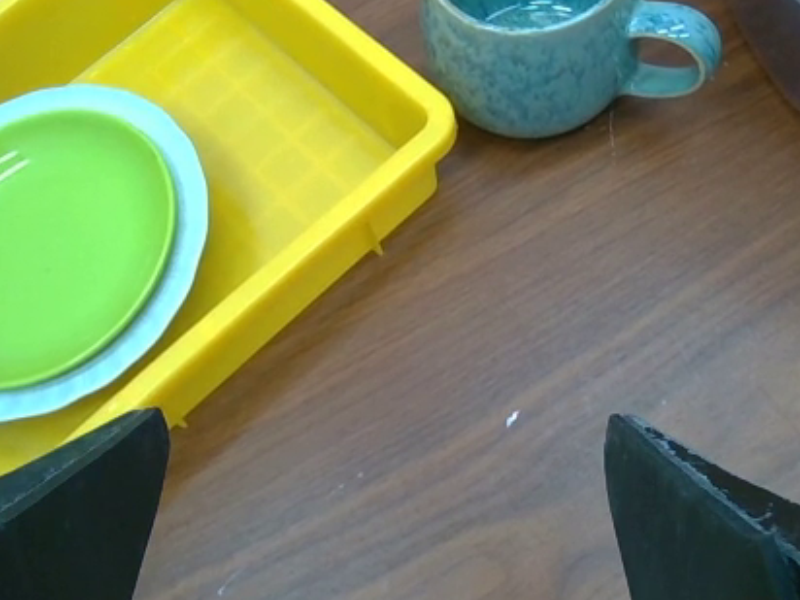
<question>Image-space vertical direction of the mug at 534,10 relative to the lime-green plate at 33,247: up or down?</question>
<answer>Up.</answer>
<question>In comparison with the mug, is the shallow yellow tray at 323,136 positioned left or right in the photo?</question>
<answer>Left.</answer>
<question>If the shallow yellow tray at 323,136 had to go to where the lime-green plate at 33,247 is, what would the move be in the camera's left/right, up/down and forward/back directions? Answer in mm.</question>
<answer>138 millimeters to the left, then 63 millimeters down, then 39 millimeters back.</answer>
